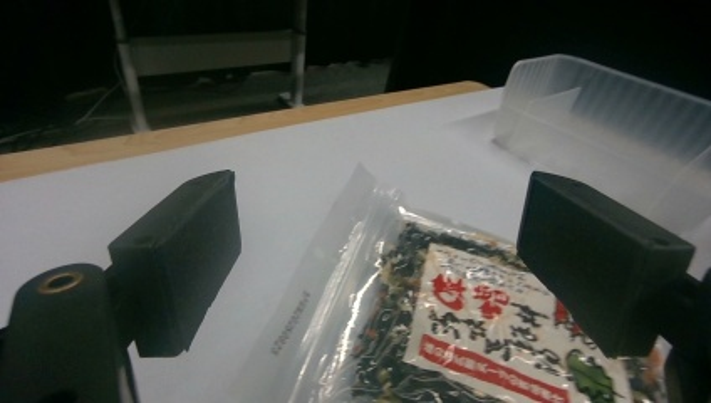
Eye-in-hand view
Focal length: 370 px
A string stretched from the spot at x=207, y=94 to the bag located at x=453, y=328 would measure 2.058m.
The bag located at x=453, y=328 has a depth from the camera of 0.205m.
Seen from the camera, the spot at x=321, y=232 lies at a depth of 0.276m.
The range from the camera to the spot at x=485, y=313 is 0.217m.
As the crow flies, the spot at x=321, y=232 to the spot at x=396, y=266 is 0.066m.
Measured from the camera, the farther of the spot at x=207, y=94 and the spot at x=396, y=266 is the spot at x=207, y=94.
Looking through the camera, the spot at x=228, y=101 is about 1.926m away.
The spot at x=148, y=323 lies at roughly 0.068m from the camera.
